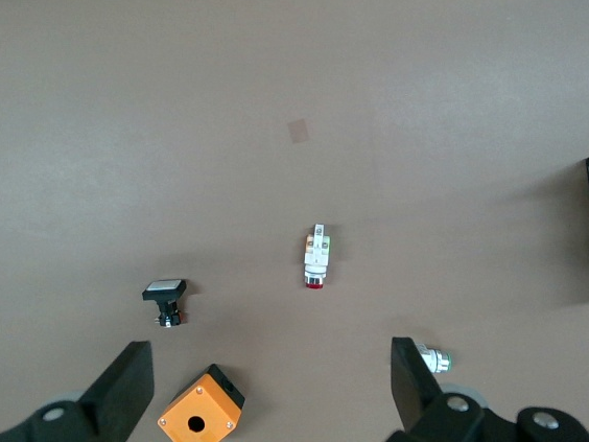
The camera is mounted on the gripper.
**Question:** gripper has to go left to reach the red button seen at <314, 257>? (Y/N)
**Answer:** N.

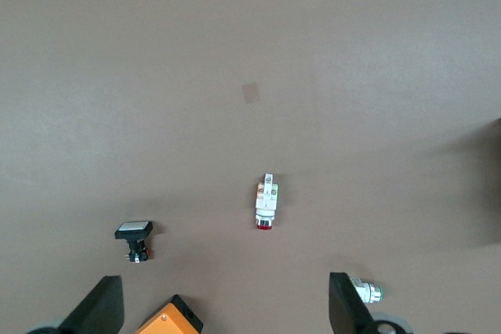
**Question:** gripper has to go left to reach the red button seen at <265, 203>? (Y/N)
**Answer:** N.

